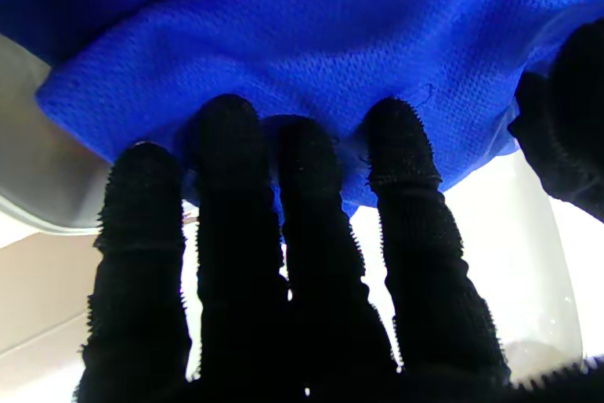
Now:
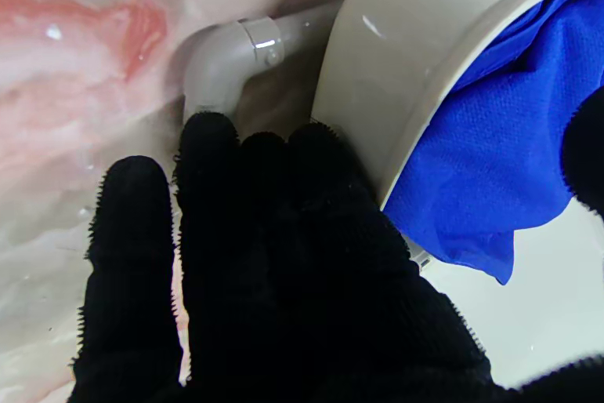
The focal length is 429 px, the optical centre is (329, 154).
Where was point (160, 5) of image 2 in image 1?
out of view
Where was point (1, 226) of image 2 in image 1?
out of view
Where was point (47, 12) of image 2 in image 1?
out of view
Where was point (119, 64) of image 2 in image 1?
out of view
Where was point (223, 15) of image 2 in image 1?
out of view
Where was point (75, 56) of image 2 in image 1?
out of view
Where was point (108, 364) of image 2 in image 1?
on the gripper
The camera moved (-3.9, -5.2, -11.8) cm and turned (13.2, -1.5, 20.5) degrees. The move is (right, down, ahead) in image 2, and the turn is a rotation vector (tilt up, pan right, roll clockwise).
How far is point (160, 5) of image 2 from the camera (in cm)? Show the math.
In image 1: out of view, so can't triangulate
Estimated depth ~ 11.9 cm
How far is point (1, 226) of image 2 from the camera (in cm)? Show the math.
In image 1: out of view, so can't triangulate
Estimated depth ~ 13.2 cm
